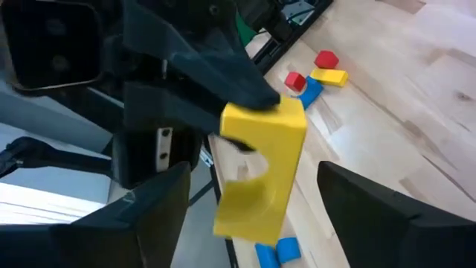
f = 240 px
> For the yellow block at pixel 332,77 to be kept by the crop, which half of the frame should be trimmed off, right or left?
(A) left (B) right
A
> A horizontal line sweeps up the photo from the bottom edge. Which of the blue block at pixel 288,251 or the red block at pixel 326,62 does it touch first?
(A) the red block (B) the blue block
B
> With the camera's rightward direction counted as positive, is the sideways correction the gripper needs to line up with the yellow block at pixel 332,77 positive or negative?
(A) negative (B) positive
B
